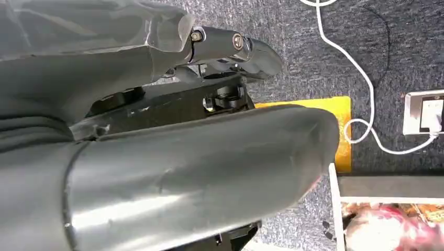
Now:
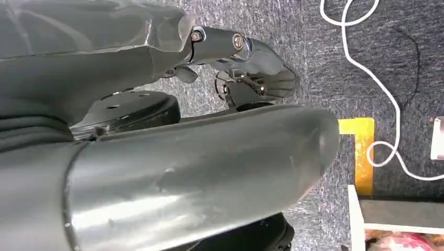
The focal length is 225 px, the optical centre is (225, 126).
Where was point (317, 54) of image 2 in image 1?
[294, 35]
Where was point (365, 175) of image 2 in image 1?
[344, 153]
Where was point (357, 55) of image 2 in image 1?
[332, 34]
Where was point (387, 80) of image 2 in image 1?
[360, 58]
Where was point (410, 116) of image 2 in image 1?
[383, 93]
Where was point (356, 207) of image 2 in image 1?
[335, 184]
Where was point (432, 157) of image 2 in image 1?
[404, 132]
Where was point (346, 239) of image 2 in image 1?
[329, 217]
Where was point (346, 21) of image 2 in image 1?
[320, 1]
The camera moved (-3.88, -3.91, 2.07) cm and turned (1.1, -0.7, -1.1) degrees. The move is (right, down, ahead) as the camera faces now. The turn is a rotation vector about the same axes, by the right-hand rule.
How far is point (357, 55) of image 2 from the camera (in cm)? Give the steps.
Match in image 1: (332, 34)
Lens distortion: small
Corrected for the turn = (332, 34) rotated by (-1.1, 0.7, 1.1) degrees = (336, 41)
Shift in x = 336 − 357 = -21 px
Pixels from centre = 336 − 225 = 111 px
Depth = (focal length × move right − pixels from centre × move ahead) / shift = (225 × (-3.88) − 111 × 2.07) / (-21) = (-873 − 229.77) / (-21) = -1102.77 / (-21) = 52.5 cm
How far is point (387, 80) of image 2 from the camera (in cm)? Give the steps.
Match in image 1: (360, 58)
Lens distortion: small
Corrected for the turn = (360, 58) rotated by (-1.1, 0.7, 1.1) degrees = (364, 65)
Shift in x = 364 − 387 = -23 px
Pixels from centre = 364 − 225 = 139 px
Depth = (focal length × move right − pixels from centre × move ahead) / shift = (225 × (-3.88) − 139 × 2.07) / (-23) = (-873 − 287.73) / (-23) = -1160.73 / (-23) = 50.5 cm
